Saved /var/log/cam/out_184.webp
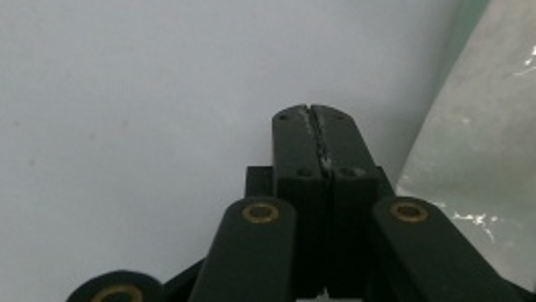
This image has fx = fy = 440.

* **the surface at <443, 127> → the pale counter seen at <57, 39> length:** 112 mm
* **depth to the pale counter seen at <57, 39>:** 133 mm
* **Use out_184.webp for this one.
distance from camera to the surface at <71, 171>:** 122 mm
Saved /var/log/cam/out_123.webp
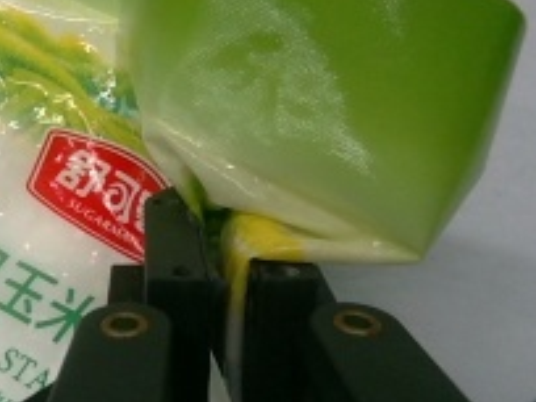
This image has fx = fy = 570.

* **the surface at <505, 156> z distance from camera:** 134 mm
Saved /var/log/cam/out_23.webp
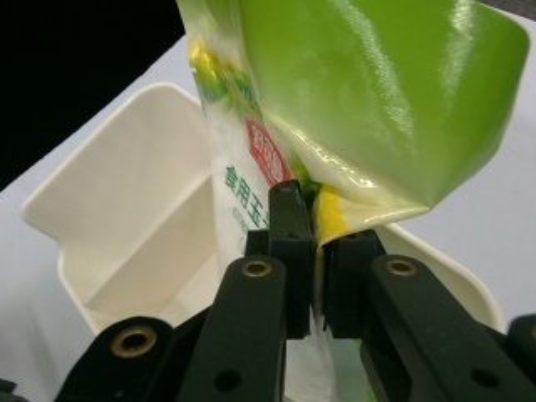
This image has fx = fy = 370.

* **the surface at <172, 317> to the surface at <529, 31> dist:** 345 mm
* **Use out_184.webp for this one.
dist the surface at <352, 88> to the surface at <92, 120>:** 72 mm
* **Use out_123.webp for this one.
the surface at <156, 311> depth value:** 72 mm
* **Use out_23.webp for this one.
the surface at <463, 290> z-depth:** 132 mm
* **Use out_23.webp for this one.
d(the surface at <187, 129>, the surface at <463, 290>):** 197 mm
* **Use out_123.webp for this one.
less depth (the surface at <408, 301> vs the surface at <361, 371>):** the surface at <361, 371>
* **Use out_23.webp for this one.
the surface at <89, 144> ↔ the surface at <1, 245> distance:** 204 mm
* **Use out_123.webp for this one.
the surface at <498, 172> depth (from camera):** 133 mm
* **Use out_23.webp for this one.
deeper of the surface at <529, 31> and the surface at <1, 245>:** the surface at <1, 245>
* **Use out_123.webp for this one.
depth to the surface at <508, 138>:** 135 mm
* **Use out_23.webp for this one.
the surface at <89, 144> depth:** 233 mm
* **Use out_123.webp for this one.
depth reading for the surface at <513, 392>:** 121 mm
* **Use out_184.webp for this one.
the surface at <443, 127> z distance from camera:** 91 mm
